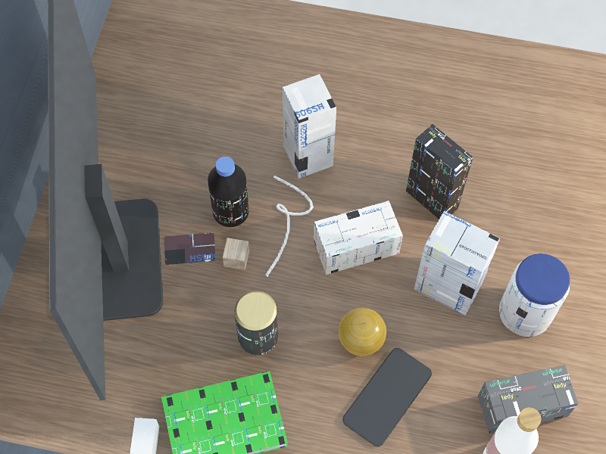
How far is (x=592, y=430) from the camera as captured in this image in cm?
169.1

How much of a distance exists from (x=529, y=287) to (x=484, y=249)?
0.303 ft

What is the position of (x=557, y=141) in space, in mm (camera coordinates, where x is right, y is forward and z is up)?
(462, 1929, 156)

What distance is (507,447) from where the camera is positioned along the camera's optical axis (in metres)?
1.529

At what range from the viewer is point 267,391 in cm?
169.7

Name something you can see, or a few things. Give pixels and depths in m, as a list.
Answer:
- jar [534,294]: 1.633 m
- book [226,418]: 1.677 m

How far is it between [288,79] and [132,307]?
530 mm

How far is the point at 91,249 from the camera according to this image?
157.5 centimetres

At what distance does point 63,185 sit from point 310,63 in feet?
2.439

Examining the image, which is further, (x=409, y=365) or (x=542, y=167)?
(x=542, y=167)

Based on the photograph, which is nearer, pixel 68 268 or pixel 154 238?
pixel 68 268

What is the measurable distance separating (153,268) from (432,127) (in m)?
0.525

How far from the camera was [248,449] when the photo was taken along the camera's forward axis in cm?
165.6

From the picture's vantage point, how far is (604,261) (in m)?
1.823

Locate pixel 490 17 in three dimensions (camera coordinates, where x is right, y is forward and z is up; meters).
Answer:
(0.558, 3.168, 0.626)

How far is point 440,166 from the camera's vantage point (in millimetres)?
1721

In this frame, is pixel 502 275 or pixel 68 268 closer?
pixel 68 268

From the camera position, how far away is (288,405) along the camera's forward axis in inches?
67.23
